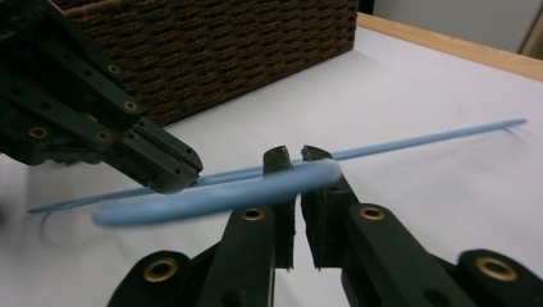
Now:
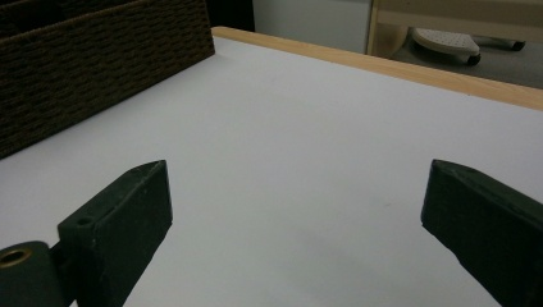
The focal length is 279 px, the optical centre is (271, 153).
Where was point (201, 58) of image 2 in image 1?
[335, 54]
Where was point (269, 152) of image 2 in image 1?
hidden
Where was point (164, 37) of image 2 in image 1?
[295, 20]
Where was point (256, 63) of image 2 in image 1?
[422, 74]
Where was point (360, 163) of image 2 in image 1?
out of view
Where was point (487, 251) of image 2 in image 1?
on the gripper
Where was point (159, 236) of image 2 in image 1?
on the gripper
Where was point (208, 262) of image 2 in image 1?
out of view
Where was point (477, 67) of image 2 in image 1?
out of view
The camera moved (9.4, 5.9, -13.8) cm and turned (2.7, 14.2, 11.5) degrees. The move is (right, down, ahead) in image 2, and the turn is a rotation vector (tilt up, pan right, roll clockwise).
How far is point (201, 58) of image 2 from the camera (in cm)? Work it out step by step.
Match in image 1: (335, 54)
Lens distortion: small
Corrected for the turn = (335, 54) rotated by (-2.7, -14.2, -11.5) degrees = (246, 66)
Parallax in x = 246 - 201 = 45 px
Pixels from centre = 246 - 271 = -25 px
Depth = (focal length * move right - pixels from centre * move ahead) / parallax = (279 * 9.4 - (-25) * (-13.8)) / 45 = (2622.6 - 345) / 45 = 2277.6 / 45 = 50.6 cm
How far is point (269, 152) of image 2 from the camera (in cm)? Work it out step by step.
Match in image 1: hidden, so can't triangulate
Depth by eye ~ 30.9 cm
